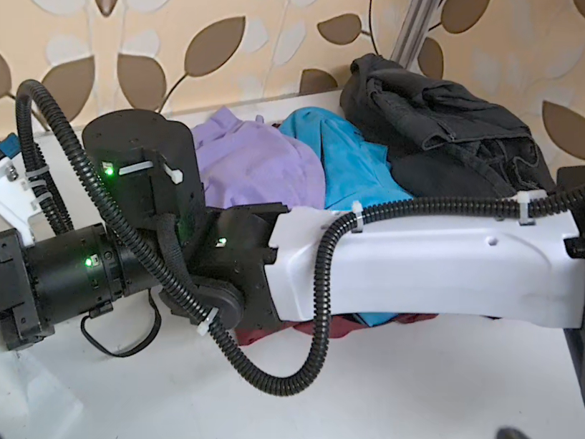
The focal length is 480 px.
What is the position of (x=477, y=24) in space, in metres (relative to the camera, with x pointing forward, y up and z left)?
(0.853, 0.323, -0.322)

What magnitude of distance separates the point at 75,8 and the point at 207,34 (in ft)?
0.621

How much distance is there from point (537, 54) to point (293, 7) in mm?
398

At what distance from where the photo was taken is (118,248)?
300 millimetres

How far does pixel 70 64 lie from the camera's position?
22.41 inches

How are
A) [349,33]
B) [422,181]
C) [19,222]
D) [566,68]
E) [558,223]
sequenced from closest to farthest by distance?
[558,223]
[19,222]
[422,181]
[566,68]
[349,33]

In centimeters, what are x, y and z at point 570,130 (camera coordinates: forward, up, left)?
(77.7, 13.3, -42.7)

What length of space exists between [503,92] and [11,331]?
0.824 m

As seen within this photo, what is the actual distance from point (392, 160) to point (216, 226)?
1.347ft

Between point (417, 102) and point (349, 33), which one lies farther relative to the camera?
point (349, 33)

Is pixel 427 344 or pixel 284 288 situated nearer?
pixel 284 288

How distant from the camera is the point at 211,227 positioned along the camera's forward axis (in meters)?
0.330

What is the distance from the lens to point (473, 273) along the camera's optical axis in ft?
0.910

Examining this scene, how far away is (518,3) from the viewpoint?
79.4 centimetres

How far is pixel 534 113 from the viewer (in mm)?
815

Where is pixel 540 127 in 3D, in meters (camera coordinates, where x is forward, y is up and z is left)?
(0.813, 0.144, -0.400)

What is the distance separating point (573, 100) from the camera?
765 millimetres

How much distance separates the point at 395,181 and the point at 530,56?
1.130ft

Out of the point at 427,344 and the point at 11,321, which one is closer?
the point at 11,321

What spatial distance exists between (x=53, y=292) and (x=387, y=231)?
206 millimetres

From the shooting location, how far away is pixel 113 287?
0.303 m

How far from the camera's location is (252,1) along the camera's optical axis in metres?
0.678

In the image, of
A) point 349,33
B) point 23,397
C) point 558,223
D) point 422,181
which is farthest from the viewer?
point 349,33
